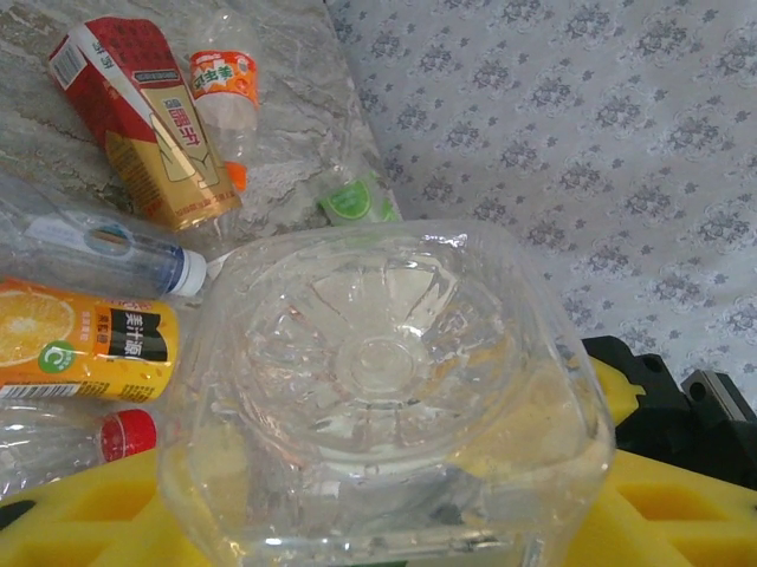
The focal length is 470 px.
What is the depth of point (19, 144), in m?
0.286
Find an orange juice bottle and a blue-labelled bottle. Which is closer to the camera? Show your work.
Orange juice bottle: at (69, 343), depth ≈ 22.8 cm
Blue-labelled bottle: at (66, 242), depth ≈ 29.1 cm
Depths: 22.8 < 29.1
Answer: orange juice bottle
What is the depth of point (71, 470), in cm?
26.4
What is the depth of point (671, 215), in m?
0.563
